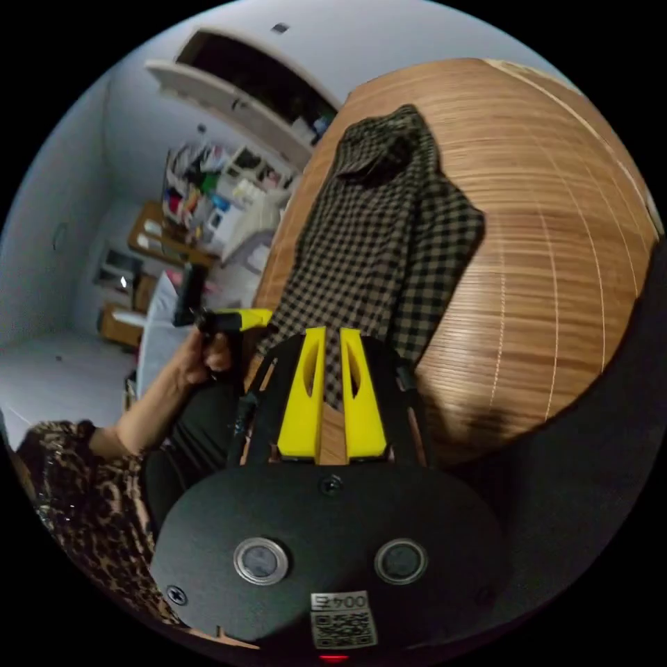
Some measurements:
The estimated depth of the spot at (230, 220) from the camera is 229.7 cm.
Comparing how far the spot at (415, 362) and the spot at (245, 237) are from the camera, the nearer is the spot at (415, 362).
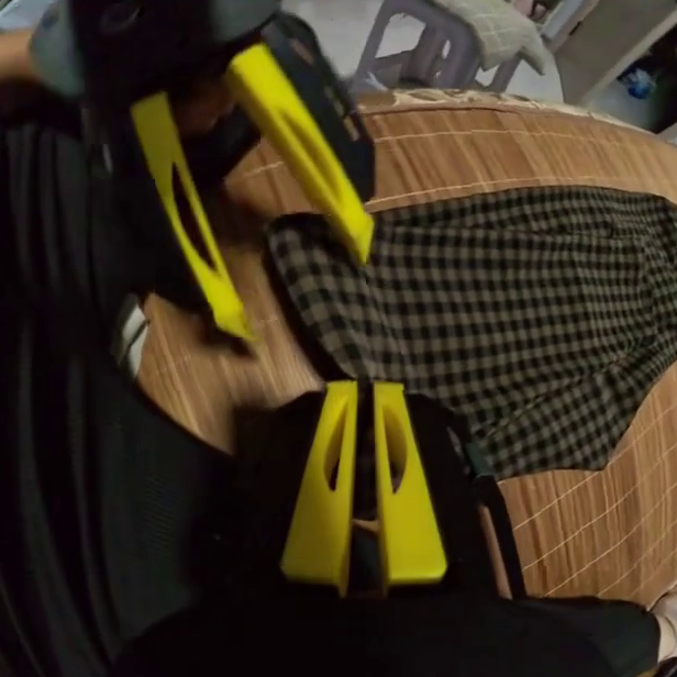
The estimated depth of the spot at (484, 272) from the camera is 29.8 cm.
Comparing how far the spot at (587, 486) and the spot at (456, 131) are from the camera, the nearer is the spot at (587, 486).
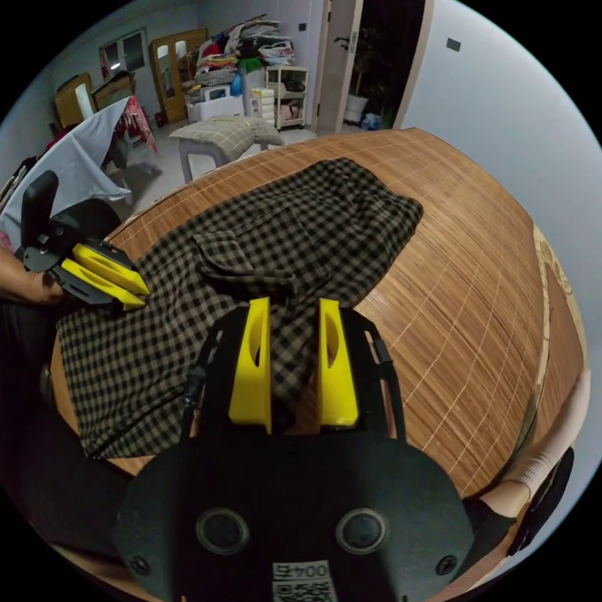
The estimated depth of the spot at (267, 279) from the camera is 24.3 cm.
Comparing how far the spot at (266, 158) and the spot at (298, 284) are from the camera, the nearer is the spot at (298, 284).
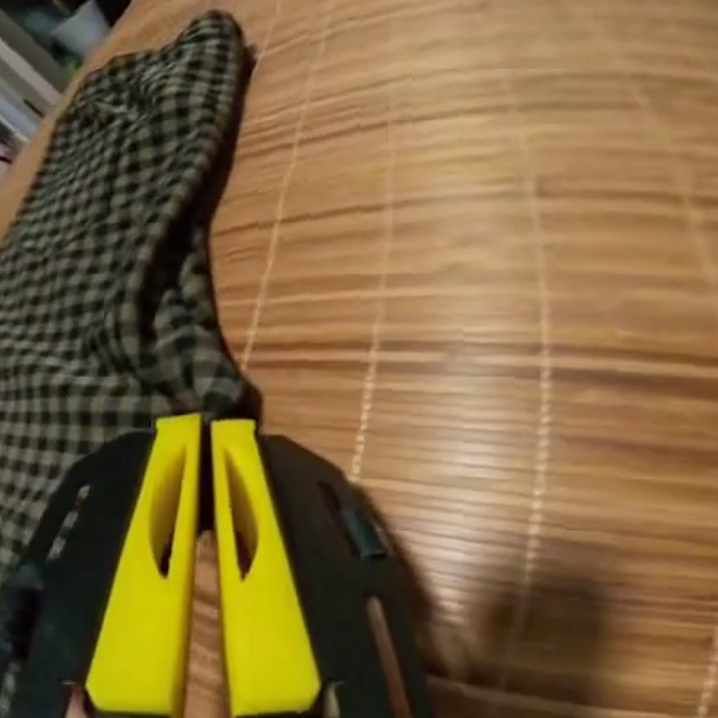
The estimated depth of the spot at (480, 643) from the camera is 14.5 cm.
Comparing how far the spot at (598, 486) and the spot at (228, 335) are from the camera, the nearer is the spot at (598, 486).
